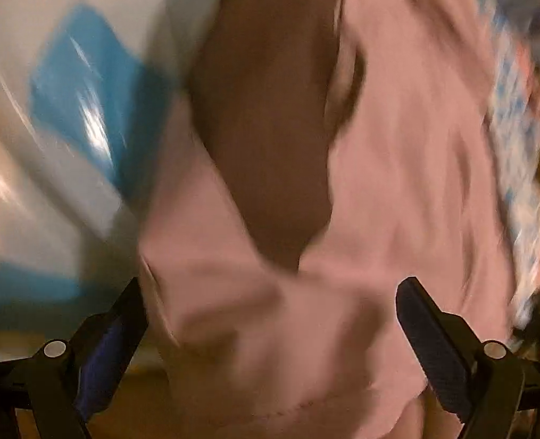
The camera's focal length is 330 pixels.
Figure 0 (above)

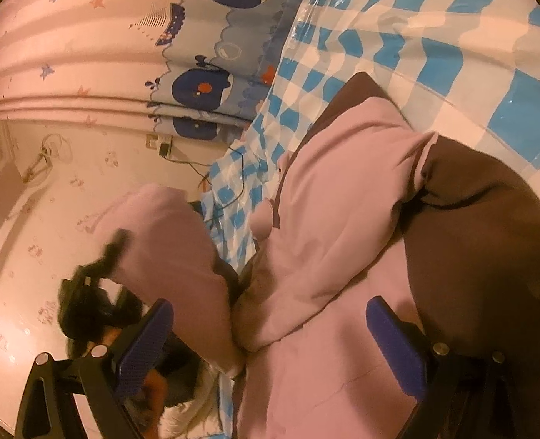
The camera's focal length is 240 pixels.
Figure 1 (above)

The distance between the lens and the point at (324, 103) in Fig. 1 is 41.0 centimetres.
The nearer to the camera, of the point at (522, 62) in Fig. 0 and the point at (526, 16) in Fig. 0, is the point at (526, 16) in Fig. 0.
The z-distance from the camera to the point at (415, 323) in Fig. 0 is 9.9 centimetres.
